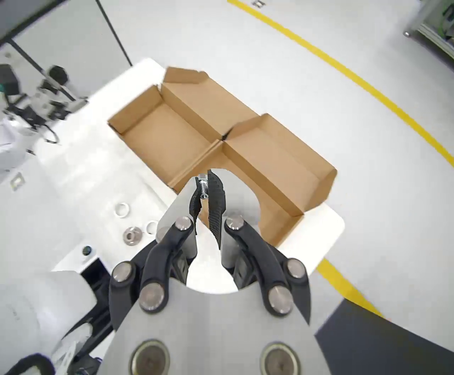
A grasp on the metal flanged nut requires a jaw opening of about 5.3 centimeters.
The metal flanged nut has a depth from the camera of 49.6 centimeters.
